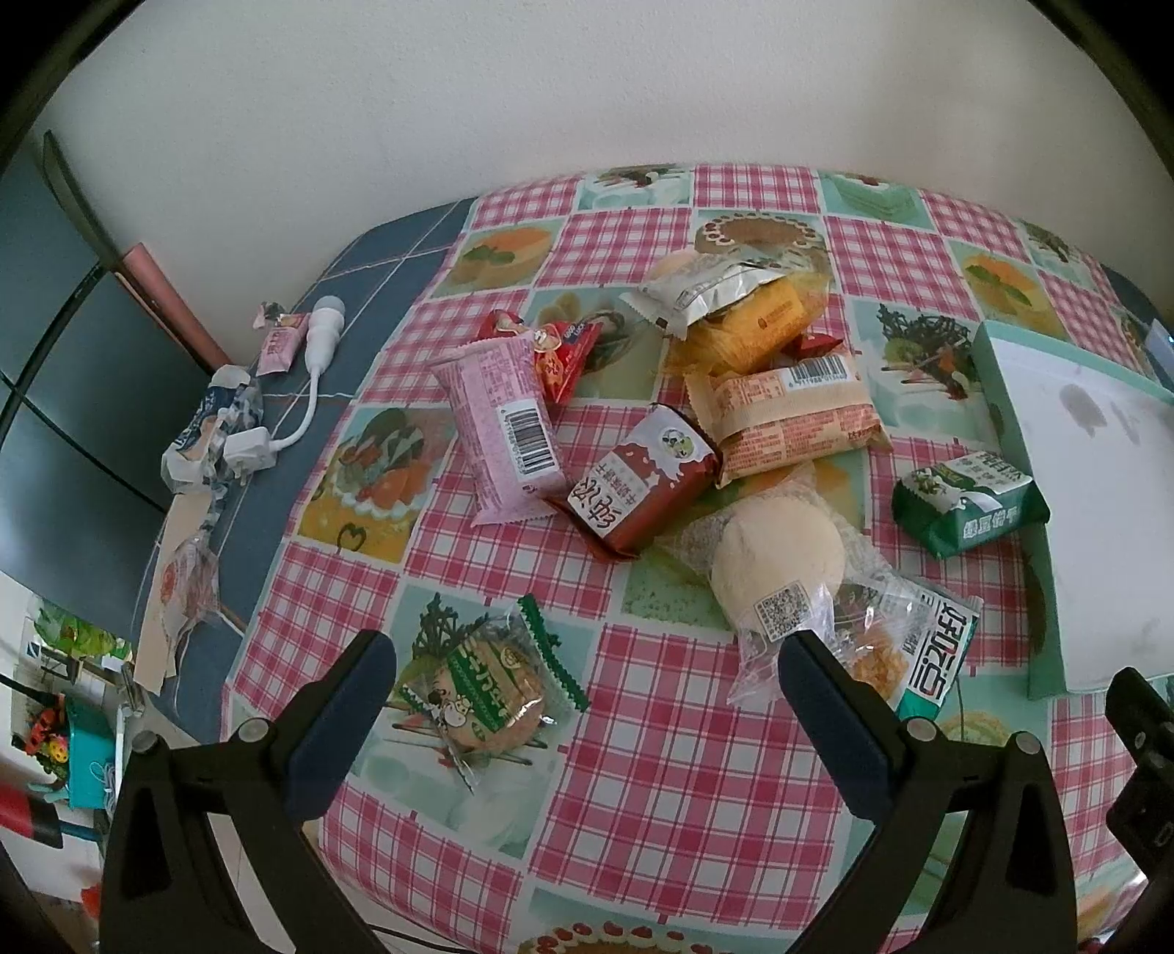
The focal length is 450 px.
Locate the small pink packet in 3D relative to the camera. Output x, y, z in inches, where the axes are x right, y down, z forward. -13.5, -7.2, 15.7
